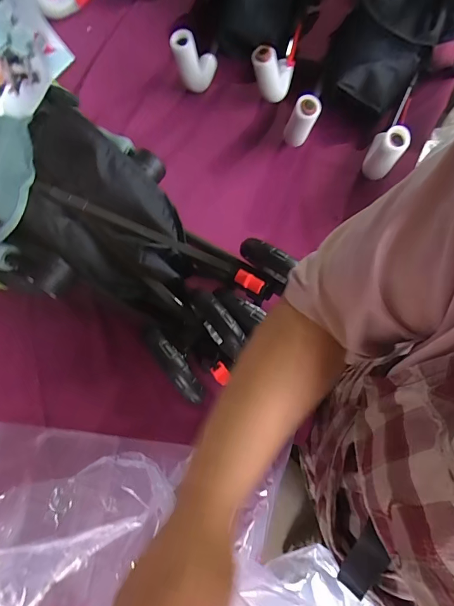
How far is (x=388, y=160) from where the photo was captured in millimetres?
698

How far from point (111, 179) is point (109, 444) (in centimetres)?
38.4

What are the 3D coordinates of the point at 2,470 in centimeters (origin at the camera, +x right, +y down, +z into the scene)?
(-31.2, 23.2, 51.5)

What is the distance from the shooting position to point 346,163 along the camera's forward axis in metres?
0.898

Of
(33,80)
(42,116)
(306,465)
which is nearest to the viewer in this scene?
(33,80)

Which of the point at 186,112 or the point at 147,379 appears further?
the point at 186,112

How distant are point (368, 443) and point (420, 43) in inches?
36.91

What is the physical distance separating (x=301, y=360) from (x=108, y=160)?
0.394 metres

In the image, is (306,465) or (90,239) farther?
(306,465)

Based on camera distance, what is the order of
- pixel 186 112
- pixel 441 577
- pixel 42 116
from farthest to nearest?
pixel 186 112 > pixel 42 116 > pixel 441 577

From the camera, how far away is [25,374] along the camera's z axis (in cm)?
58.0

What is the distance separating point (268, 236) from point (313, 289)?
53.0cm

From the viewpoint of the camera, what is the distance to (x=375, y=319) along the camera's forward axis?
252 millimetres

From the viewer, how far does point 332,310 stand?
0.952 feet

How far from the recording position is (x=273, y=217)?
771 millimetres

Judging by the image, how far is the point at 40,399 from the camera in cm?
56.6

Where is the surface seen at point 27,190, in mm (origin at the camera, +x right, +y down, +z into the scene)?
(-267, -150, 497)

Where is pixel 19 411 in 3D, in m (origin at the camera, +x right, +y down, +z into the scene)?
(-0.306, 0.160, 0.548)

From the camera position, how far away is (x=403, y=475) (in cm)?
22.6

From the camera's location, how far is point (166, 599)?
0.234 metres

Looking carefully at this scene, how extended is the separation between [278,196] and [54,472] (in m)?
0.626

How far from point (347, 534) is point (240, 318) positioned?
291 millimetres

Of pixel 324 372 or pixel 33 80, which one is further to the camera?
pixel 33 80
